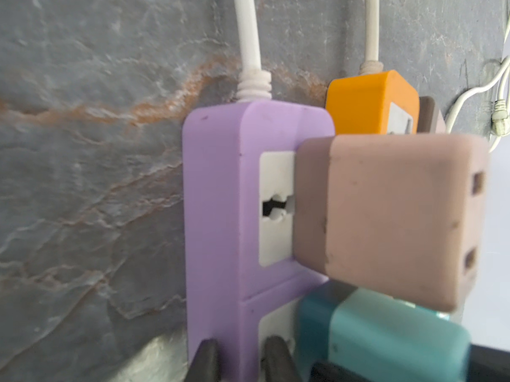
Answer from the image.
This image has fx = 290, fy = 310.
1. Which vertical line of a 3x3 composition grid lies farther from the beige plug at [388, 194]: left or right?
left
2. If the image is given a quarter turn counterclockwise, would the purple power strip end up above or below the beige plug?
below
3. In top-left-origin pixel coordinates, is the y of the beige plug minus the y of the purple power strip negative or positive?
negative
